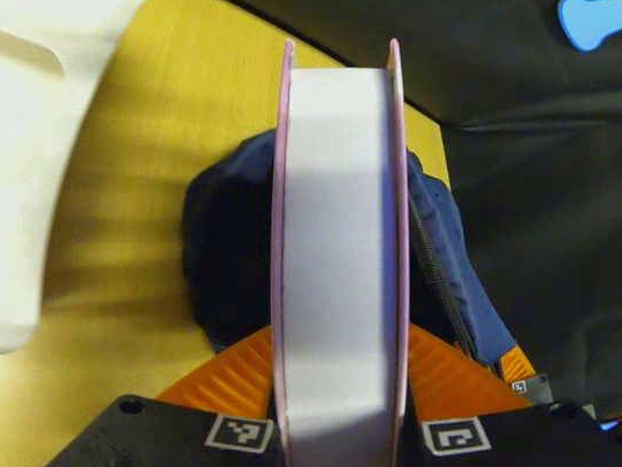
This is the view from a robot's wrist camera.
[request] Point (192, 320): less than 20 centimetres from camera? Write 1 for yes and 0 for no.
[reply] 0
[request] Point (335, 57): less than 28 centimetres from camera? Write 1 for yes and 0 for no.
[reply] 0
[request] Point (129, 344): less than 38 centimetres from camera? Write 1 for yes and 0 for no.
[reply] 1
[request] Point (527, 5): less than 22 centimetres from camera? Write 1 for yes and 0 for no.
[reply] 0
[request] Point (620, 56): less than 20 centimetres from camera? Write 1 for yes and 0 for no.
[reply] 0
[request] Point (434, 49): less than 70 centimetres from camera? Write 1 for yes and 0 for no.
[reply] 1
